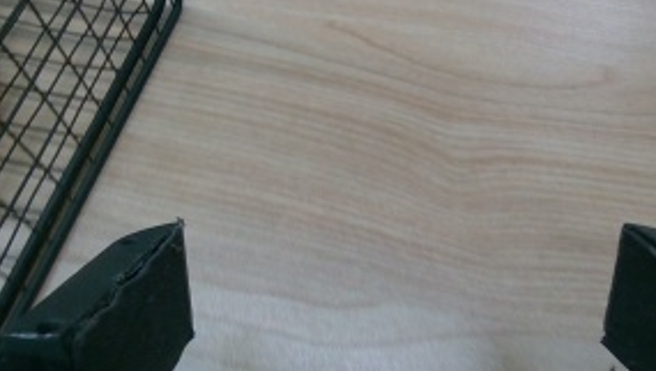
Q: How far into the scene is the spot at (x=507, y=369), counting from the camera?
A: 116 mm.
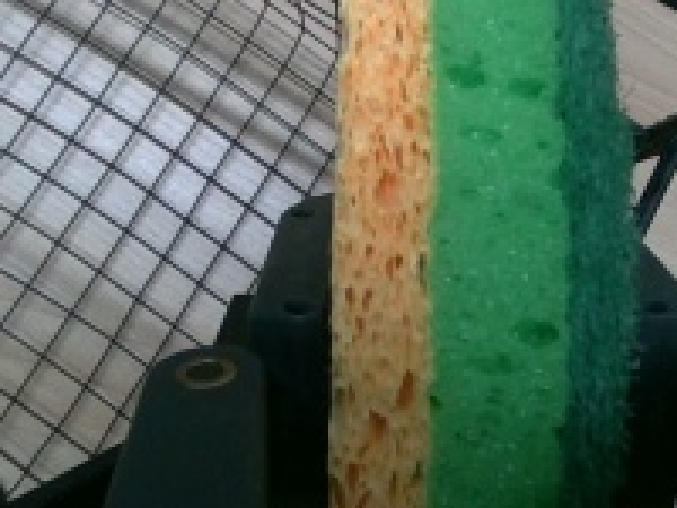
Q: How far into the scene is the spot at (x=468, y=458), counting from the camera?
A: 64 mm.
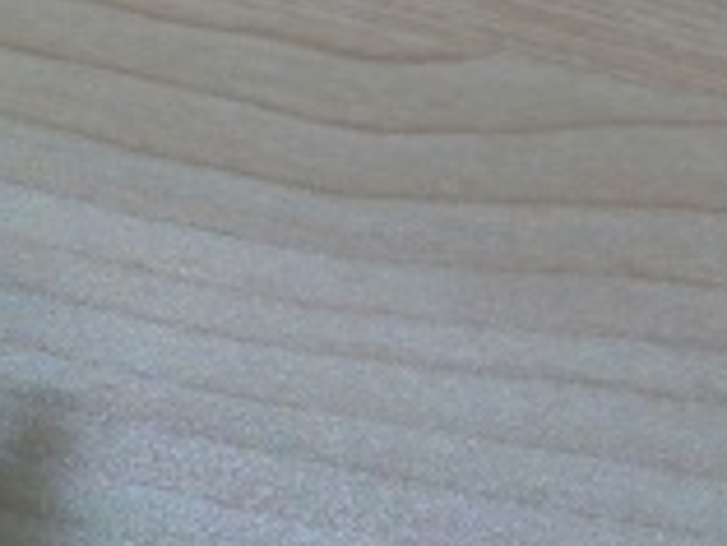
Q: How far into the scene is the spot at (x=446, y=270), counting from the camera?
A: 106 mm.
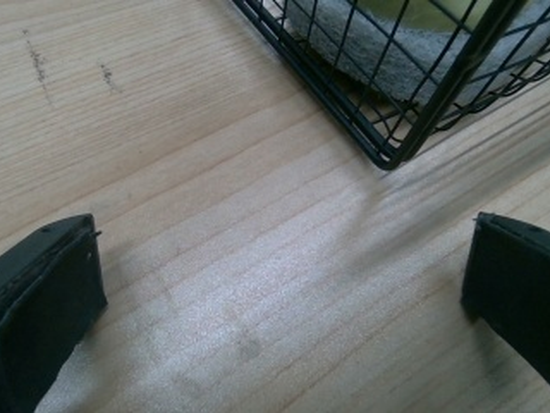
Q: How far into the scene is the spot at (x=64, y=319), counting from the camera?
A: 67 mm.
